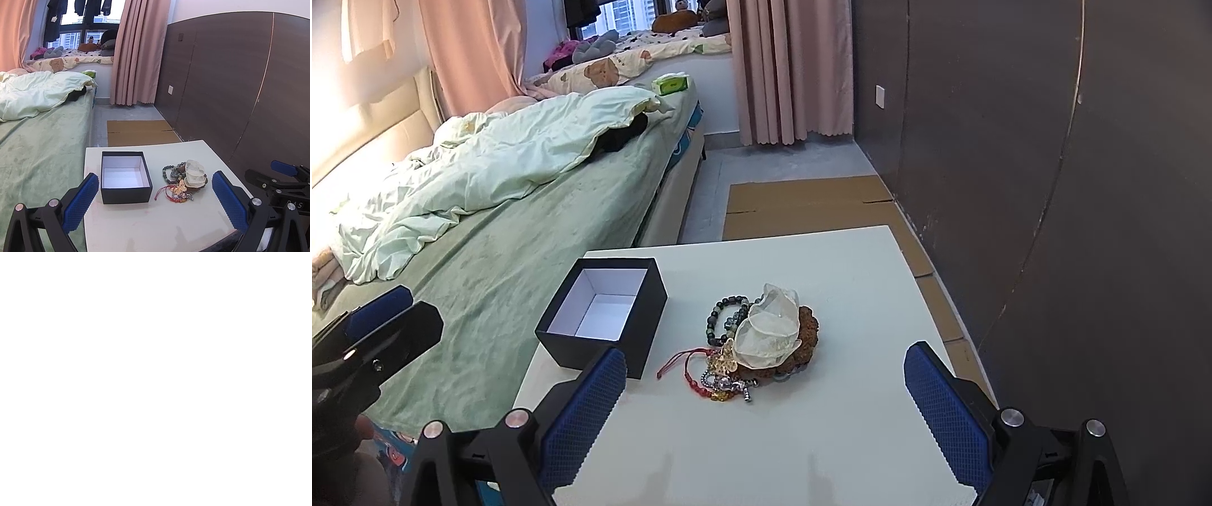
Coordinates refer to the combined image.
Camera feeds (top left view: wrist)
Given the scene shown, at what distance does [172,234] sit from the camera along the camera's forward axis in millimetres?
227

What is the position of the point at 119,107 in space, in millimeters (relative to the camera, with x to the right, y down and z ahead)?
(-462, -247, 1842)

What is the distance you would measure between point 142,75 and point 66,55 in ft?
3.848

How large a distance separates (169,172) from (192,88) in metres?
0.970

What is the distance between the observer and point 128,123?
4.918 ft

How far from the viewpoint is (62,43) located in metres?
1.878

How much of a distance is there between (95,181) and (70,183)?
0.886ft

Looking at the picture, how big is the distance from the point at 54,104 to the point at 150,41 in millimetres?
1381

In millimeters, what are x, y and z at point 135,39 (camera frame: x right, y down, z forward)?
(-229, -995, 1417)

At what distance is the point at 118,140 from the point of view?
123.1 cm

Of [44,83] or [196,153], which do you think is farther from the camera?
[44,83]

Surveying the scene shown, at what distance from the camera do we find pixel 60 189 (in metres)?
0.263

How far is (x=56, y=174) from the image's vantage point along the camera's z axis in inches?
11.71

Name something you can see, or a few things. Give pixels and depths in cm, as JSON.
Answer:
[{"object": "black box", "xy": [126, 177], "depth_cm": 34.8}]

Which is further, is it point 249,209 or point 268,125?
point 268,125

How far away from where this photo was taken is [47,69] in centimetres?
130.1

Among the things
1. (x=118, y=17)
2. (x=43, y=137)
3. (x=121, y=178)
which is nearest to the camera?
(x=121, y=178)

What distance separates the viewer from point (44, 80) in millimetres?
870
